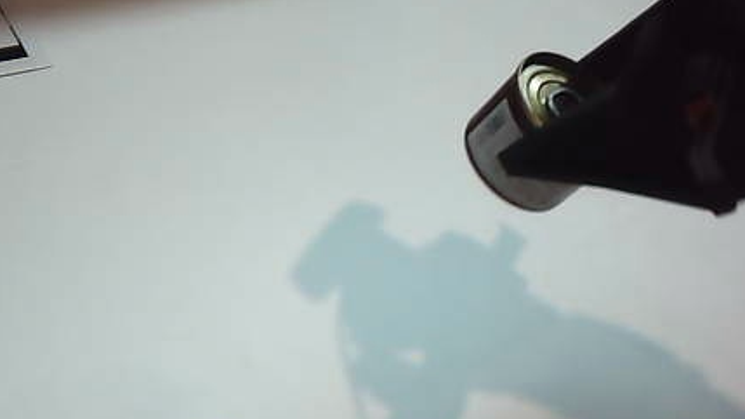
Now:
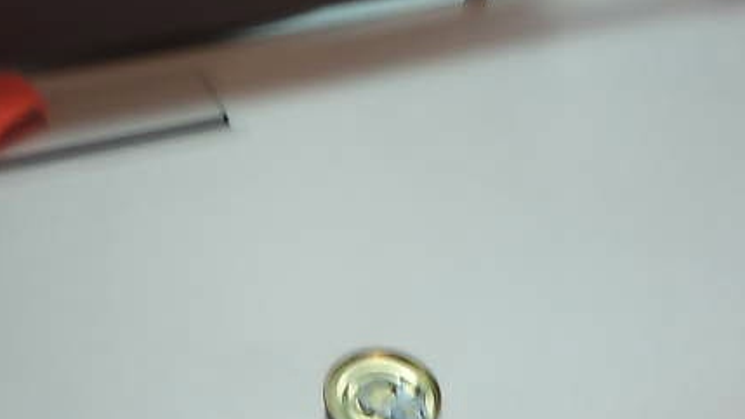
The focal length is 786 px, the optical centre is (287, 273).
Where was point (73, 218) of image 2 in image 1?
out of view
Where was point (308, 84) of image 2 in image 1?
[121, 5]
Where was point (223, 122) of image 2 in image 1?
[15, 53]
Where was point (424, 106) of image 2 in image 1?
[255, 43]
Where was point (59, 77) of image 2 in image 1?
out of view
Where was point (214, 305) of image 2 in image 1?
[16, 304]
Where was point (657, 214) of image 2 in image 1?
hidden
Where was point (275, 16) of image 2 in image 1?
out of view
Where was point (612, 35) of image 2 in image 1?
out of view
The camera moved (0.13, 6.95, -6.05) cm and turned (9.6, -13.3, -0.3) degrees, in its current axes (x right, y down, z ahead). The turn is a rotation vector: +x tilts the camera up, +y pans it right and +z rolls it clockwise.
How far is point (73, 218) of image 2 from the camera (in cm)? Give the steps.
In image 1: out of view, so can't triangulate
Estimated depth ≈ 56.6 cm
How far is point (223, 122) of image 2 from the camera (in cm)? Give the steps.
In image 1: (15, 53)
Lens distortion: small
Corrected for the turn = (15, 53) rotated by (-9.6, 13.3, 0.3) degrees = (214, 197)
Shift in y = 197 - 122 = 75 px
Pixels from centre = 197 - 273 = -76 px
Depth = (focal length · move down - pixels from centre · move ahead) / shift = (786 · 6.95 - (-76) · (-6.05)) / 75 = (5462.7 - 459.8) / 75 = 5002.9 / 75 = 66.7 cm
